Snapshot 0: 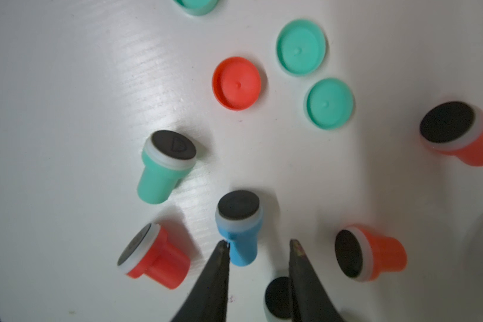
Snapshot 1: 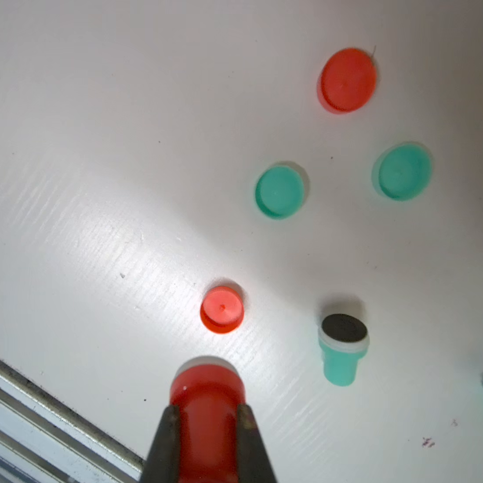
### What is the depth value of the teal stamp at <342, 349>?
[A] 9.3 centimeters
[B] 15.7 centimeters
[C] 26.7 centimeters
B

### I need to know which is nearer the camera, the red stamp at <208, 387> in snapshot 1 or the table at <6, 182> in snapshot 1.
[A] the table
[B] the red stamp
B

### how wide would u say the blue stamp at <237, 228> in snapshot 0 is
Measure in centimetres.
2.3 centimeters.

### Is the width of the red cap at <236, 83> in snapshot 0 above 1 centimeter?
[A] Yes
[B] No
A

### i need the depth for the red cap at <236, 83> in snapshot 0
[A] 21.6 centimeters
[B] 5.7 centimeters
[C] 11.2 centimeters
C

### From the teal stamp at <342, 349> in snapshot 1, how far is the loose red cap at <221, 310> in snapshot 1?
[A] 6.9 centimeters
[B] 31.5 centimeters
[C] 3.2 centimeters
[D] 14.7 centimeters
A

